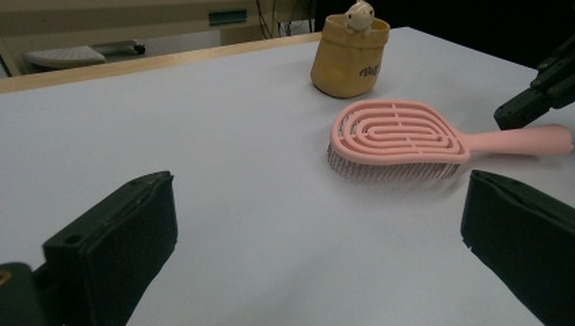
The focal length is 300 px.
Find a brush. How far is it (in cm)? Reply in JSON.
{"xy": [400, 136], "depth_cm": 23.2}
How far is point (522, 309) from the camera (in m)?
0.17
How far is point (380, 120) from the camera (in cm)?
25.1
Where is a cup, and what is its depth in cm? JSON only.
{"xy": [349, 57], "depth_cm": 31.9}
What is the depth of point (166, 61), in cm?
43.5
